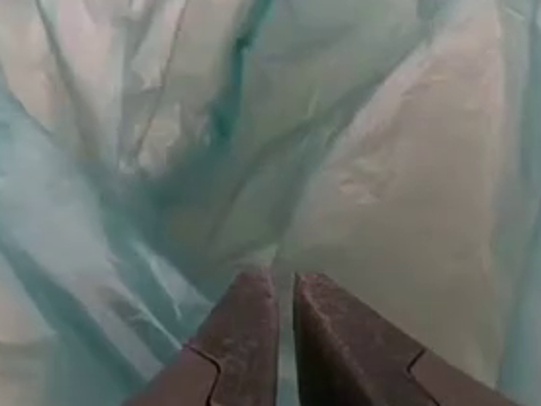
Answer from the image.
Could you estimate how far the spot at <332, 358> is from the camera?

7.9 cm

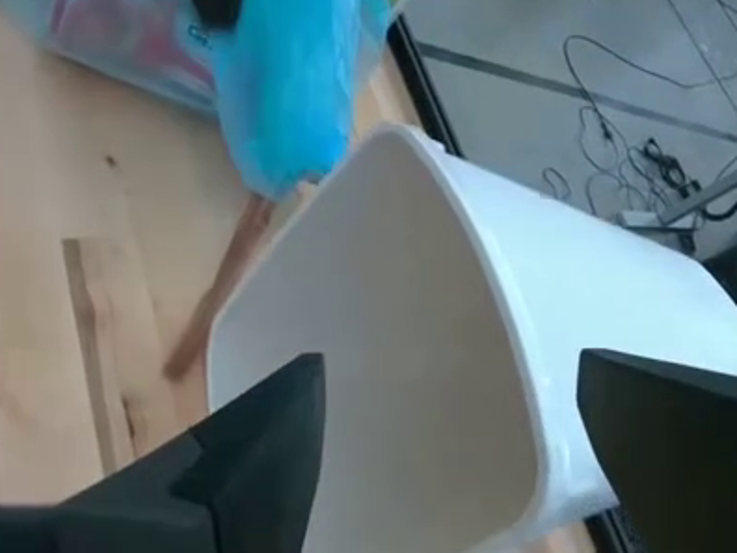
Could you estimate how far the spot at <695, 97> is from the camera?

374.5 cm

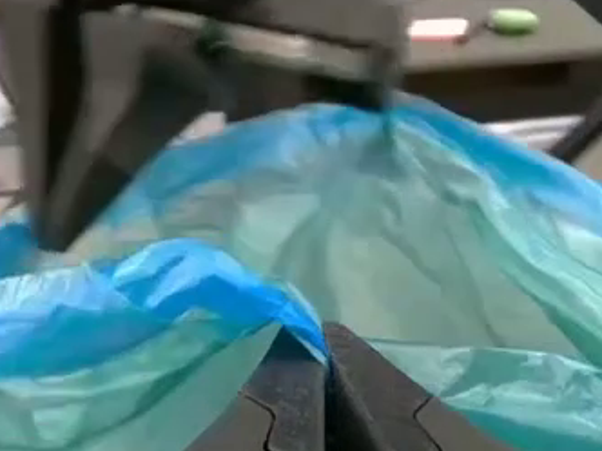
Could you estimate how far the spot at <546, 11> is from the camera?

99.3 cm

